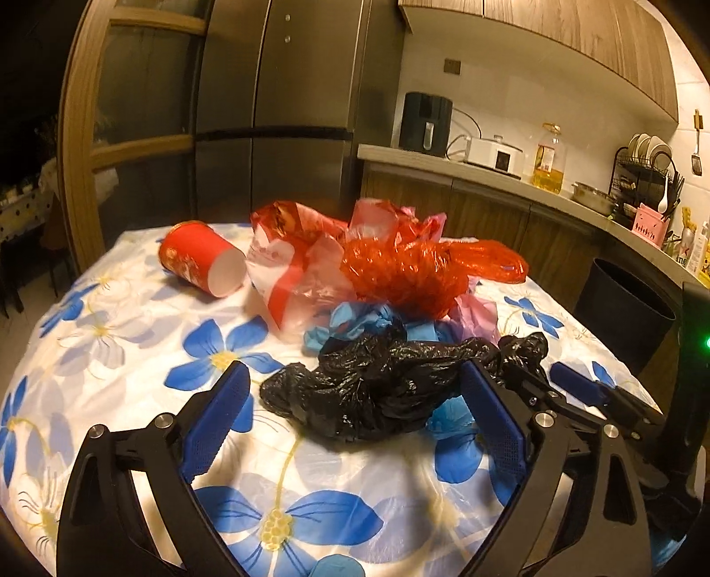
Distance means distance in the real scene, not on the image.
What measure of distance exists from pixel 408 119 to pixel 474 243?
1116mm

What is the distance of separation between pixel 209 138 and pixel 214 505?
121.8cm

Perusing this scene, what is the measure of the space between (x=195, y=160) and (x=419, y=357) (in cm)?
127.7

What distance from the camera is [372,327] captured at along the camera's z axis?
19.6cm

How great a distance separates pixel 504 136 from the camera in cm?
109.9

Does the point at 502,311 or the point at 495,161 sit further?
the point at 495,161

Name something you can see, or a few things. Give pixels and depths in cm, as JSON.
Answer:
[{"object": "blue bag", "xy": [355, 319], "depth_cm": 19.1}, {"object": "kitchen counter", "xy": [488, 175], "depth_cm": 77.2}, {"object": "crumpled black plastic bag", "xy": [377, 390], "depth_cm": 12.8}, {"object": "red paper cup", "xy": [202, 260], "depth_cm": 22.9}, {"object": "flowered tablecloth", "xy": [132, 355], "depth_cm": 16.1}, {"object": "fridge", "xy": [275, 111], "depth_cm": 76.5}]

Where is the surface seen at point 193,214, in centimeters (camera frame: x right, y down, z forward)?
(-76.5, -36.7, 112.3)

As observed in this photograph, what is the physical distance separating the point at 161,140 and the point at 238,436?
120.4cm

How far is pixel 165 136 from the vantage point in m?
0.864

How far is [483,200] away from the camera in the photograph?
82.9 cm

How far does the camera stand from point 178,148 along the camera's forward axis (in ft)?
2.935

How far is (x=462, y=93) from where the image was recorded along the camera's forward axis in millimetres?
1070

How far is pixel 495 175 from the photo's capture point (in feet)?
2.505

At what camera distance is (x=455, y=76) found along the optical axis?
103.2 cm

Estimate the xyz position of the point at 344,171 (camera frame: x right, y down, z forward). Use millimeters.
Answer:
(-29, -386, 828)

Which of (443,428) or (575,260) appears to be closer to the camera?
(443,428)

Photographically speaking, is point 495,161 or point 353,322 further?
point 495,161
